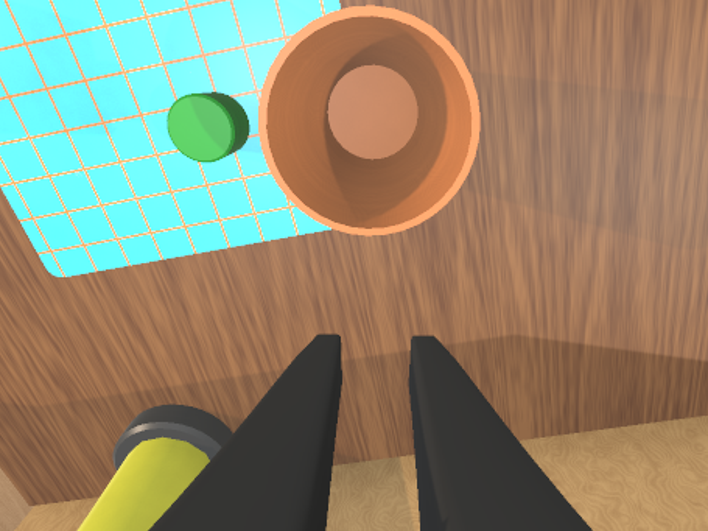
**whats closer to the camera pixel (x=587, y=436) or the cup seen at (x=369, y=120)**
cup seen at (x=369, y=120)

**Need to know the nearer one: pixel (x=671, y=408) or the cylinder seen at (x=207, y=126).**
cylinder seen at (x=207, y=126)

**How far is it from pixel (x=671, y=408) over to the cup seen at (x=369, y=120) in meters? Just the number.**
0.318

